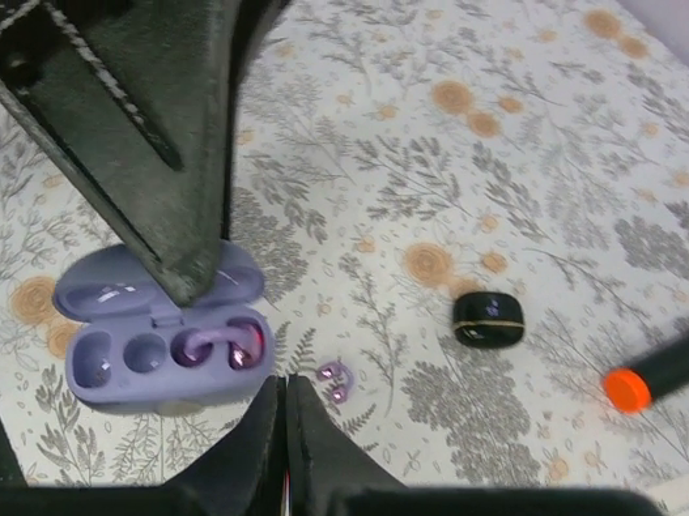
> With focus locked on the lid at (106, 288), does the purple earbud at (332, 369) sit behind the focus or in front of the focus?
[1] in front of the focus
[2] behind the focus
[2] behind the focus
> Does `assert z(the lid) <= z(the purple earbud at (332, 369))` pass, with z the distance along the camera's optical axis?
[1] yes
[2] no
[1] yes
> If the lid rolls and bumps the purple earbud at (332, 369), does the purple earbud at (332, 369) get pushed left or right as the camera sees it?
[1] right
[2] left
[1] right
> Would you need to subtract from the lid's x-coordinate to reach the centre's x?
[1] no
[2] yes
[1] no
